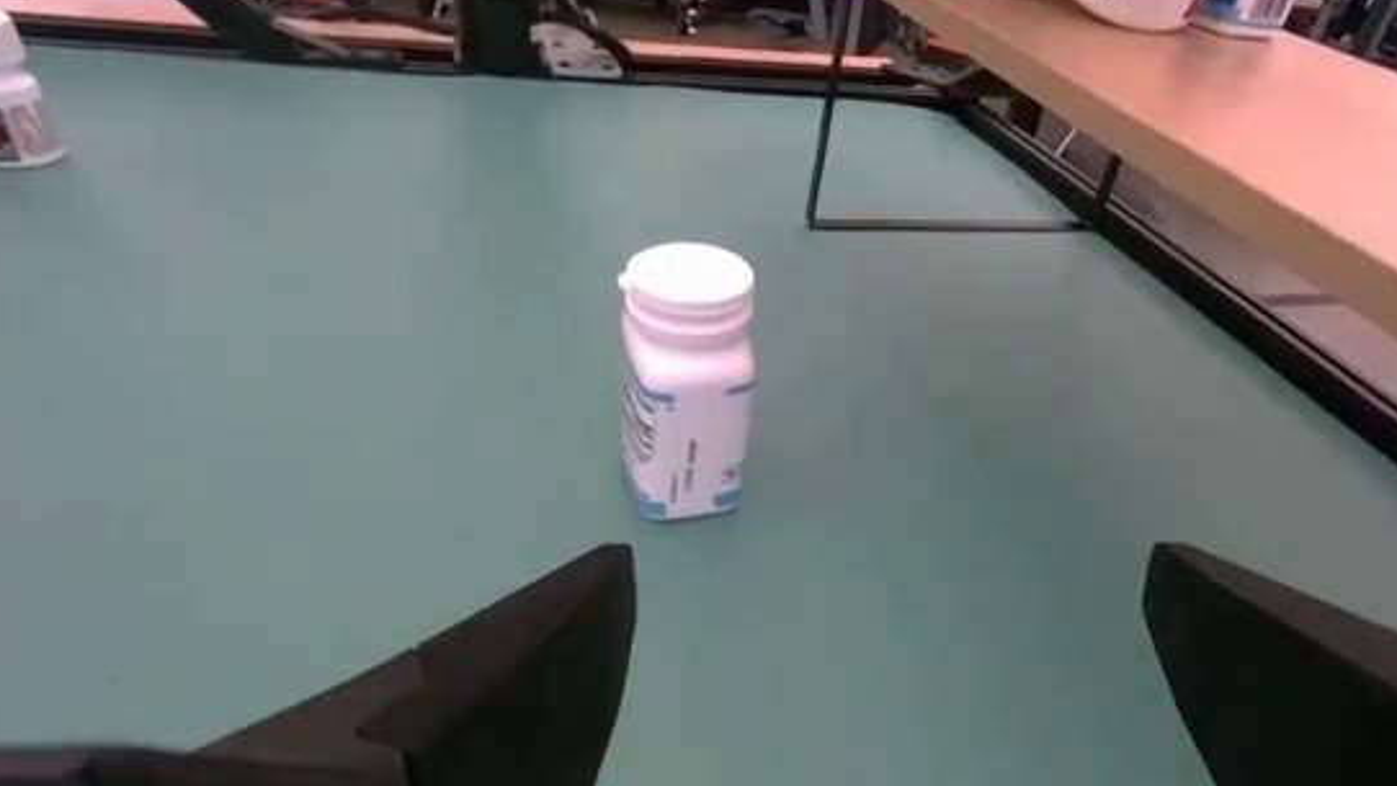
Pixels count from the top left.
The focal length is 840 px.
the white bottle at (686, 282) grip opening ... 39 mm.
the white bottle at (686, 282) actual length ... 90 mm.
